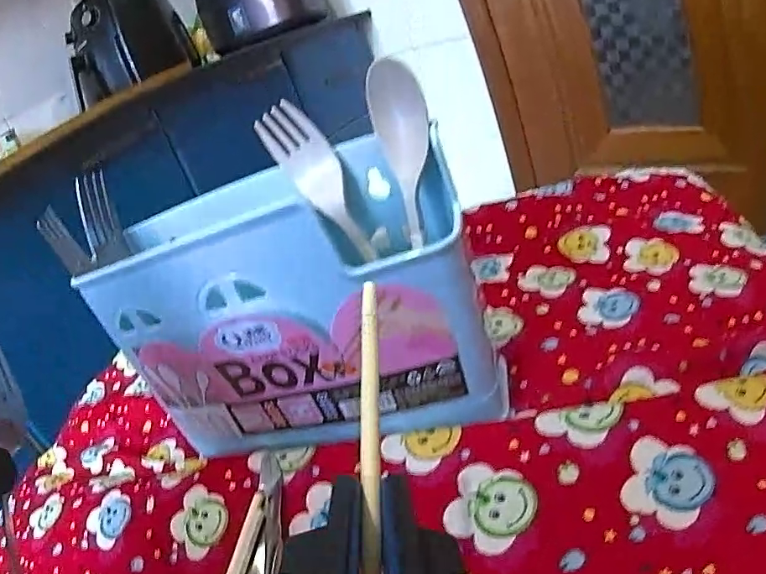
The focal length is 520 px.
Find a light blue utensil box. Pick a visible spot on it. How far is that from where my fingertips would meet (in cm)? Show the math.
Where the fingertips would meet: pixel (370, 501), depth ≈ 12.9 cm
Light blue utensil box: pixel (231, 305), depth ≈ 21.6 cm
Ahead = object depth - fingertip depth = 21.6 - 12.9 = 8.7 cm
Right of the fingertips ≈ -5.9 cm
Down from the fingertips ≈ -6.0 cm
Total distance = sqrt(ahead^2 + right^2 + down^2) = sqrt(8.7^2 + (-5.9)^2 + (-6.0)^2) = 12.1 cm
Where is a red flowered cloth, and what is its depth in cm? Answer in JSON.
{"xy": [688, 472], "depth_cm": 17.4}
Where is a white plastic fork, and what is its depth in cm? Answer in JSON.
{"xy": [287, 134], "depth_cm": 22.8}
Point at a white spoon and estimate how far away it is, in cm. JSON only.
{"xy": [398, 112], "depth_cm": 20.5}
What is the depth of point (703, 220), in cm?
30.4
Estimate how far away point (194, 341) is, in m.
0.23
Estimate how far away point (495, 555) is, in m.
0.19
